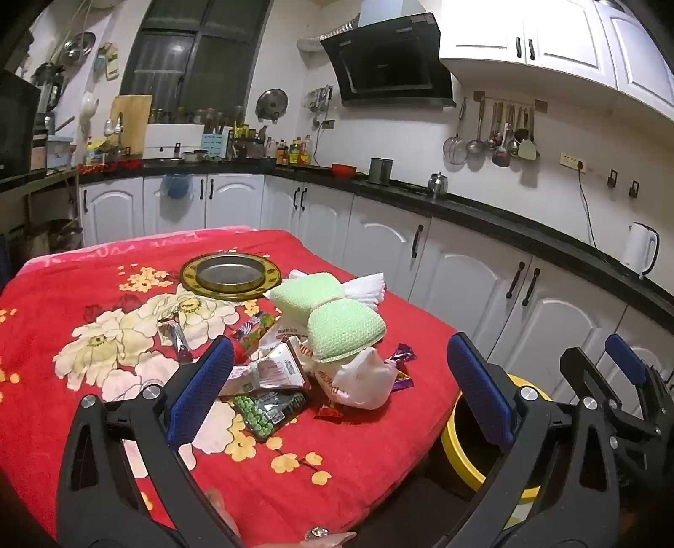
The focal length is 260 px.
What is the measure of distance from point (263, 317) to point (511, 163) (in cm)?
137.0

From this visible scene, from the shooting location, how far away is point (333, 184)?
121.7cm

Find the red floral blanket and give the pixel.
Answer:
[105,320]

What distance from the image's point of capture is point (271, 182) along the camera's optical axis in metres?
1.627

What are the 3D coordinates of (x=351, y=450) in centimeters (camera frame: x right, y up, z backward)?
(1.4, -17.2, -20.1)

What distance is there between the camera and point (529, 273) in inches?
25.52

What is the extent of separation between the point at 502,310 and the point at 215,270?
0.847 m

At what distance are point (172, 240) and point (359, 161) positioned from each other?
4.818 feet

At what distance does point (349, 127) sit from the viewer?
1.789m

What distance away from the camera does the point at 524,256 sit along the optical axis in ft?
2.147

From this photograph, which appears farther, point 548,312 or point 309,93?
point 309,93

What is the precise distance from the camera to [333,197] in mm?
1242

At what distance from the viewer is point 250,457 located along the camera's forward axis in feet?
0.565

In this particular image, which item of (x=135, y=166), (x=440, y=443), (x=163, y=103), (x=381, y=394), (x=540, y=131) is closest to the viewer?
(x=381, y=394)

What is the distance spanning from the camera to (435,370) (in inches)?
12.87

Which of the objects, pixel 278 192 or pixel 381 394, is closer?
pixel 381 394

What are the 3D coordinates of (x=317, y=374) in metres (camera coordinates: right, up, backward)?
(-0.019, -0.108, -0.247)

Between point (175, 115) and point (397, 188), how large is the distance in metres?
1.812
